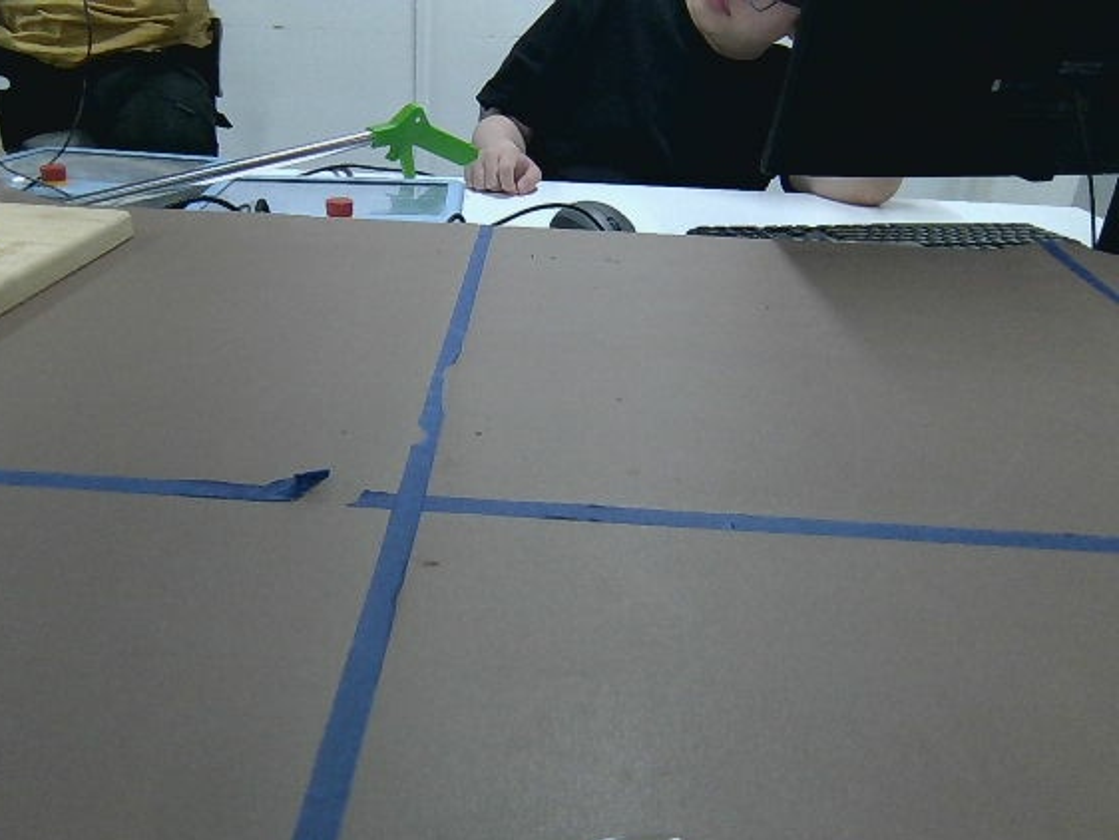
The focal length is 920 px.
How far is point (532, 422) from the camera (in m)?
0.391
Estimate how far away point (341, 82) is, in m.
2.392
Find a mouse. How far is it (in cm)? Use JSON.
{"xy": [590, 213], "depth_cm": 102.0}
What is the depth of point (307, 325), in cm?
48.5
